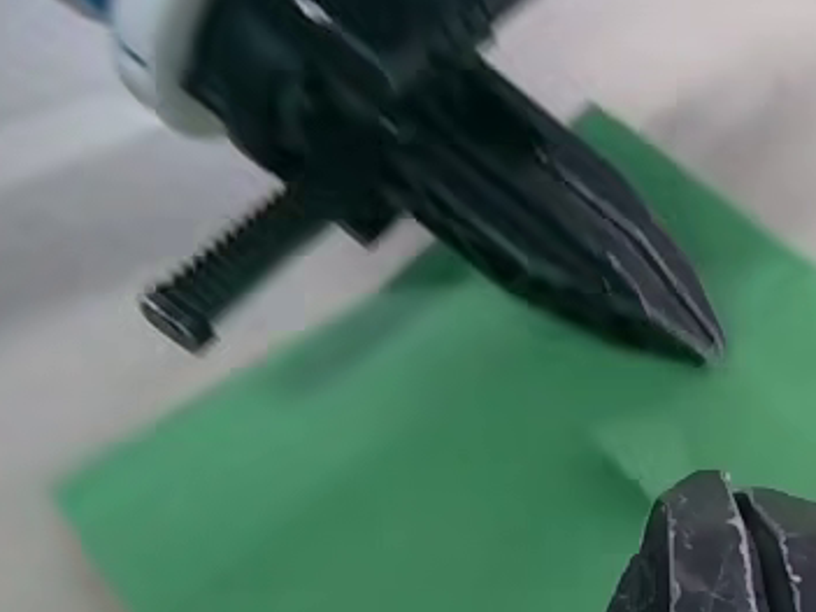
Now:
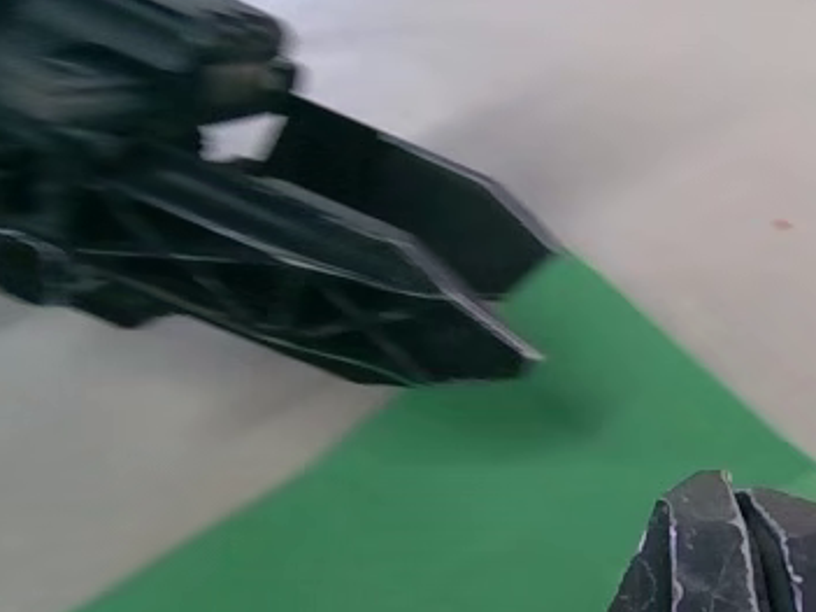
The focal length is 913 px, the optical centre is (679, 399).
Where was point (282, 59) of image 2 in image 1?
moved
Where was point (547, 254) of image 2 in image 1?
moved
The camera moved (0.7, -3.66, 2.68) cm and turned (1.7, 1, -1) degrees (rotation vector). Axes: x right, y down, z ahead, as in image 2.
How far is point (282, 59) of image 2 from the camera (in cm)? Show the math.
In image 1: it moved, so can't triangulate
Depth ≈ 18.4 cm
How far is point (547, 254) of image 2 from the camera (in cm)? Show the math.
In image 1: it moved, so can't triangulate
Depth ≈ 19.0 cm
